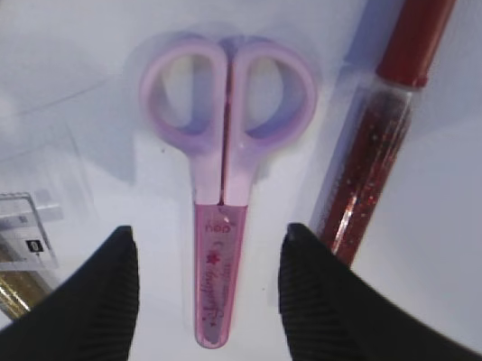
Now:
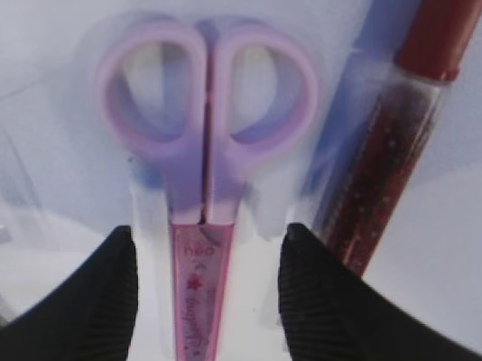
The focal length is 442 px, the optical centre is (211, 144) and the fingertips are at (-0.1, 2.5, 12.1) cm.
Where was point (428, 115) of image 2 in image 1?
[403, 115]
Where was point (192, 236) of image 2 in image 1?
[212, 215]
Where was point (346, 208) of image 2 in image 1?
[340, 193]
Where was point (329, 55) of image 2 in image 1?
[325, 68]
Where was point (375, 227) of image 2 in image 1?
[364, 209]
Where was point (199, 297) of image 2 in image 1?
[217, 271]
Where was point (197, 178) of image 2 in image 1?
[217, 166]
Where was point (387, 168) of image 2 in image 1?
[372, 158]
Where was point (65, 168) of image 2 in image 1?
[111, 156]
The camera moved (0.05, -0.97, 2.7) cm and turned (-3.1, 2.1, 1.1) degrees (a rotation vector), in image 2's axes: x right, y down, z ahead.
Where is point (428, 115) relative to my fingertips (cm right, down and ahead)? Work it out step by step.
Match in image 1: (403, 115)
Lens distortion: small
Without the rotation = (403, 115) rotated by (3.1, -2.1, -1.1) degrees = (384, 88)
Parallax in x = 384 − 428 = -44 px
Pixels from centre = 384 − 211 = 173 px
Depth = (focal length × move right − pixels from centre × move ahead) ÷ parallax = (442 × 0.05 − 173 × 2.7) ÷ (-44) = (22.1 − 467.1) ÷ (-44) = -445 ÷ (-44) = 10.1 cm
Right of the camera = (x − centre x) × depth ÷ focal length = (428 − 211) × 10.1 ÷ 442 = 5.0 cm
Down from the camera = (y − centre y) × depth ÷ focal length = (115 − 144) × 10.1 ÷ 442 = -0.7 cm
Offset = (right, down, depth) − fingertips = (5.0, -0.7, 10.1) − (-0.1, 2.5, 12.1) = (5.1, -3.2, -2.0) cm
Between the fingers? no
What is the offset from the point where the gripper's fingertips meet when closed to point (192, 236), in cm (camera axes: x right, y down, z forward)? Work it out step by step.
Match in image 1: (212, 215)
Lens distortion: small
Without the rotation = (212, 215) rotated by (3.1, -2.1, -1.1) degrees = (197, 191)
Parallax in y = 191 − 236 = -45 px
Pixels from centre = 191 − 144 = 47 px
Depth = (focal length × move down − pixels from centre × move ahead) ÷ parallax = (442 × (-0.97) − 47 × 2.7) ÷ (-45) = (-428.74 − 126.9) ÷ (-45) = -555.64 ÷ (-45) = 12.3 cm
Right of the camera = (x − centre x) × depth ÷ focal length = (192 − 211) × 12.3 ÷ 442 = -0.5 cm
Down from the camera = (y − centre y) × depth ÷ focal length = (236 − 144) × 12.3 ÷ 442 = 2.6 cm
Offset = (right, down, depth) − fingertips = (-0.5, 2.6, 12.3) − (-0.1, 2.5, 12.1) = (-0.4, 0.1, 0.2) cm
Between the fingers? yes
